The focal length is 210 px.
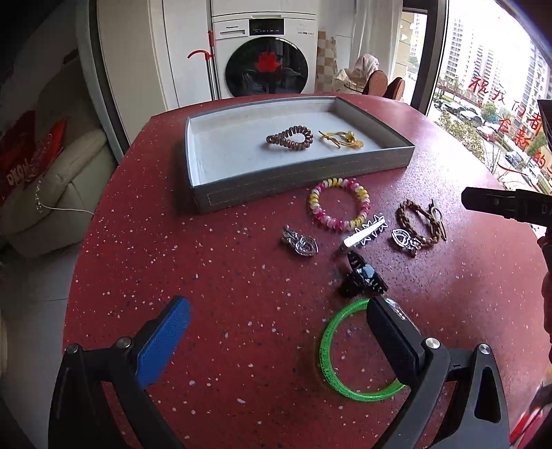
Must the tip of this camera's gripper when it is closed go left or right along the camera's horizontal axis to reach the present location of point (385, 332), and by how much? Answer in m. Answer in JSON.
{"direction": "right", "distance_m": 0.048}

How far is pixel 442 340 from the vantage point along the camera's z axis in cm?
12.3

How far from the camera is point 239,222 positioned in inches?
7.82

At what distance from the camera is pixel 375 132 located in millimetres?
303

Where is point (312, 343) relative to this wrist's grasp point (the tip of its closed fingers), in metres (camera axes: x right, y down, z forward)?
(0.024, 0.040, 0.003)

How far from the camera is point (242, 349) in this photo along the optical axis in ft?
0.432

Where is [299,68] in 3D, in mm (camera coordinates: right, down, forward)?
(130, -1013, 991)

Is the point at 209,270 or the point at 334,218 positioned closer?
the point at 209,270

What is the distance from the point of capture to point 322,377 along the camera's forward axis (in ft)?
0.389

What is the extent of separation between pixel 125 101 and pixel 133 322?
107.8cm

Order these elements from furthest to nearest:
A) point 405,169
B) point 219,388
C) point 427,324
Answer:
point 405,169
point 427,324
point 219,388

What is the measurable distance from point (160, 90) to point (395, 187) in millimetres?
1038

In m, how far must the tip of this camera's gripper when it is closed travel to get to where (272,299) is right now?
0.027

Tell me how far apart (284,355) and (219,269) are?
0.086m

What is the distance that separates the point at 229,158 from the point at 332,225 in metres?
0.164

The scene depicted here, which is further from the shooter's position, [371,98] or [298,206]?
[371,98]

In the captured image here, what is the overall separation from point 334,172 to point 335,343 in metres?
0.173

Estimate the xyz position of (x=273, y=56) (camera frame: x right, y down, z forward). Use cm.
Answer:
(-3.1, -102.6, 90.0)

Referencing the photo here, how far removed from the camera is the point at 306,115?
1.150ft

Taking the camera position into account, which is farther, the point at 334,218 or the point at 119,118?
the point at 119,118

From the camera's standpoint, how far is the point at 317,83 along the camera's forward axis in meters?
1.148

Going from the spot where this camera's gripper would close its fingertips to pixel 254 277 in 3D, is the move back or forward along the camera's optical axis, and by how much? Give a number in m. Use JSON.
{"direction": "forward", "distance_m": 0.035}

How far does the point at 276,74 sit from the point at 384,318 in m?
1.356

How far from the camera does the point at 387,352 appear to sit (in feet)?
0.247

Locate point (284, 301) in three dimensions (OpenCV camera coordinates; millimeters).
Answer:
(5, 48, 153)

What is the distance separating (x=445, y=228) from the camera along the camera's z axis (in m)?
0.195

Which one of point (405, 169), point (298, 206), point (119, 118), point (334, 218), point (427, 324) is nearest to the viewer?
point (427, 324)
